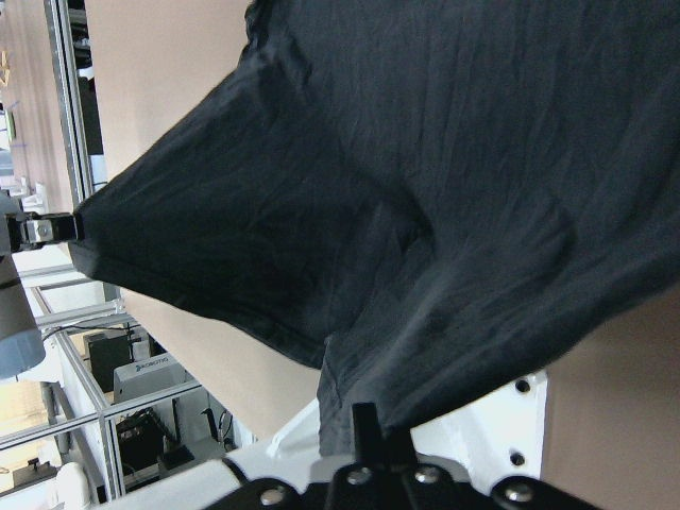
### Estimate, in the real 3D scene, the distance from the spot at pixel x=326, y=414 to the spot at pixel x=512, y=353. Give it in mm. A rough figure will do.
85

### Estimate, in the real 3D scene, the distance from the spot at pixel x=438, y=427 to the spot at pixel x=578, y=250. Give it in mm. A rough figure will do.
166

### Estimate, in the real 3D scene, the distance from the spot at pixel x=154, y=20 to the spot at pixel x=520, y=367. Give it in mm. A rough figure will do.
759

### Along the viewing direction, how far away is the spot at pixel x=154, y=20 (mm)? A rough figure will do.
736

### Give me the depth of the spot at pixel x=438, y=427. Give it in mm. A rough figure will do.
318

